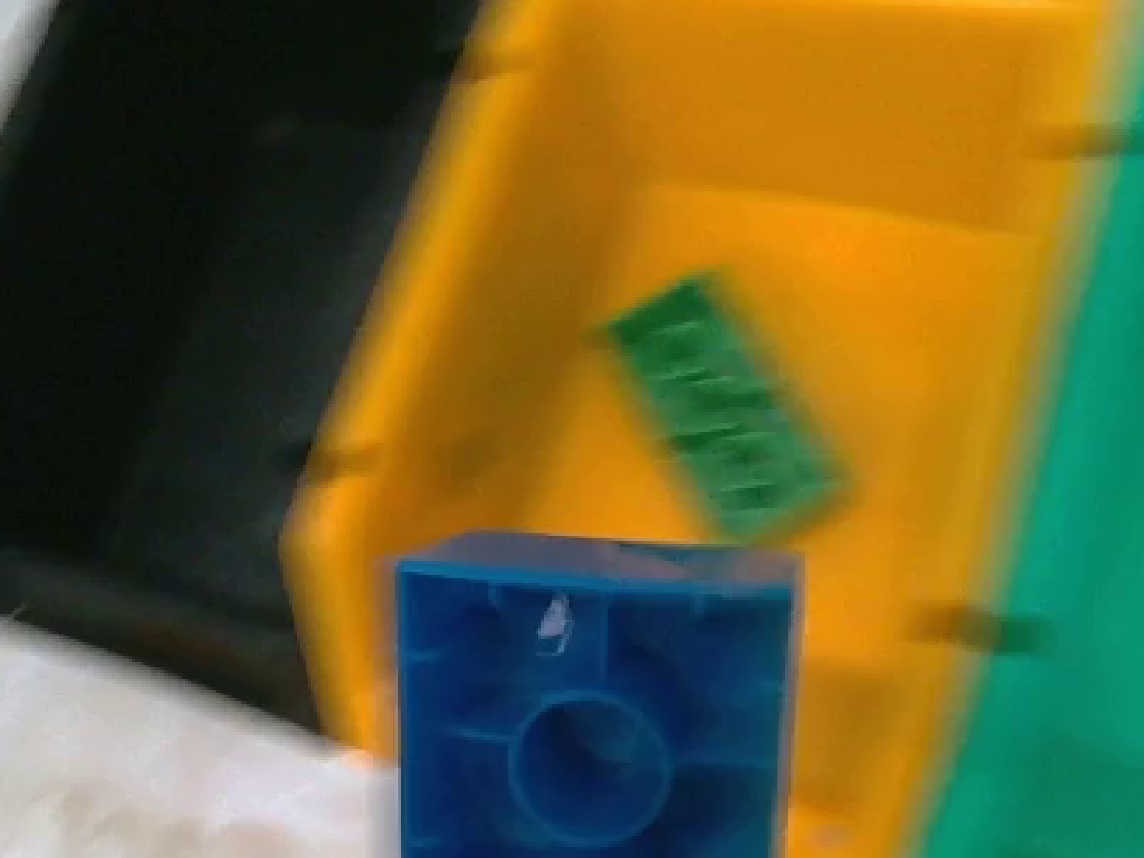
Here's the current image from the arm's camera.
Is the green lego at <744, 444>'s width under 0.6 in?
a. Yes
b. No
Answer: b
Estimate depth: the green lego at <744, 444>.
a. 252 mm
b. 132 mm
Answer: a
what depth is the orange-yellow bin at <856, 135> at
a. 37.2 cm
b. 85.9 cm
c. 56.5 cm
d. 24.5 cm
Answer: d
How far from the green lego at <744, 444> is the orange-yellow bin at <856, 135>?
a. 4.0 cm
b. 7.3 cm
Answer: b
